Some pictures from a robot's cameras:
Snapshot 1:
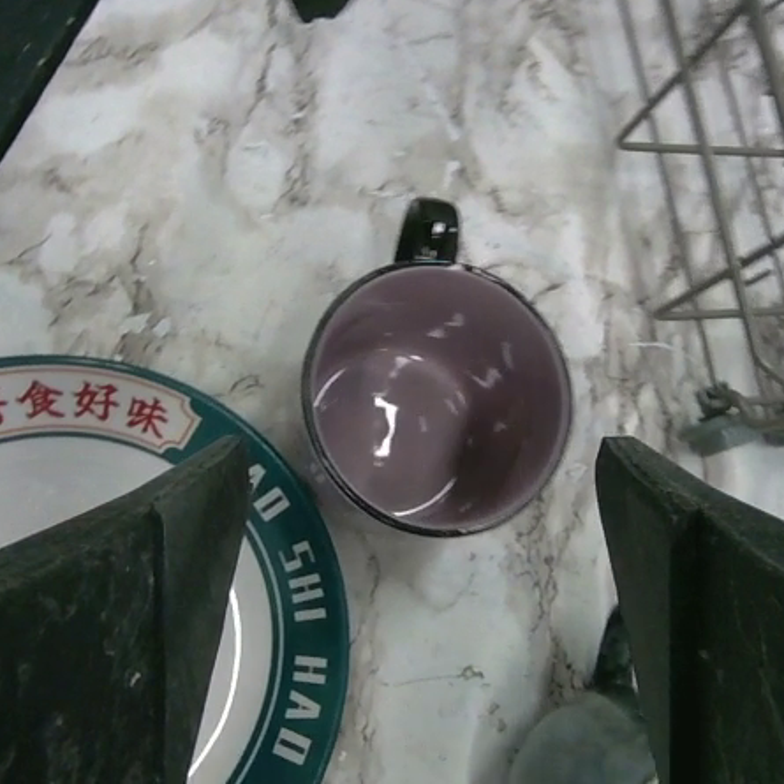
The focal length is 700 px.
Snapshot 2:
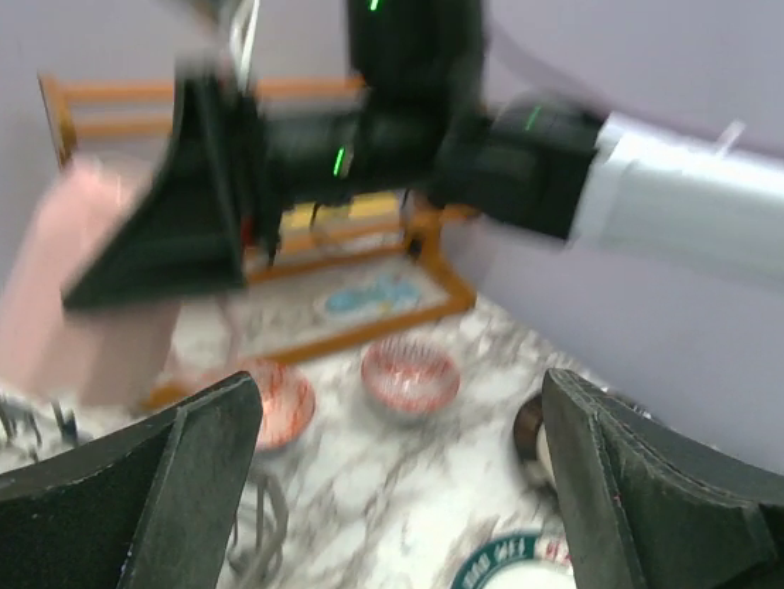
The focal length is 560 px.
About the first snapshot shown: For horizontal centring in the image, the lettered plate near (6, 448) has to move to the right.
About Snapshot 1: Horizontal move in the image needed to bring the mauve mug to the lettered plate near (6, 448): left.
